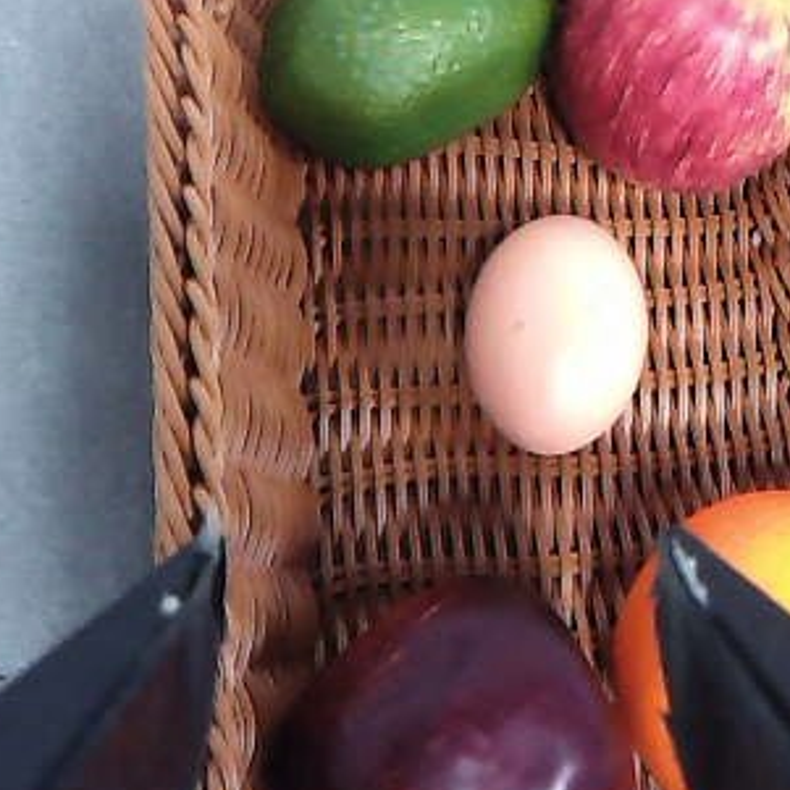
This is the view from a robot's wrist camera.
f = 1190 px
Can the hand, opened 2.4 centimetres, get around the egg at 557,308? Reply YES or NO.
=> NO
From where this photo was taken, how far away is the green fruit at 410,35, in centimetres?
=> 27.8 centimetres
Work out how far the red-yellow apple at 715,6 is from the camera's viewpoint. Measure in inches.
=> 10.8 inches
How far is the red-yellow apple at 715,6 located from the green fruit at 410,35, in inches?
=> 2.8 inches
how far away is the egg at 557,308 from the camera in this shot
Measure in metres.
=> 0.275 metres
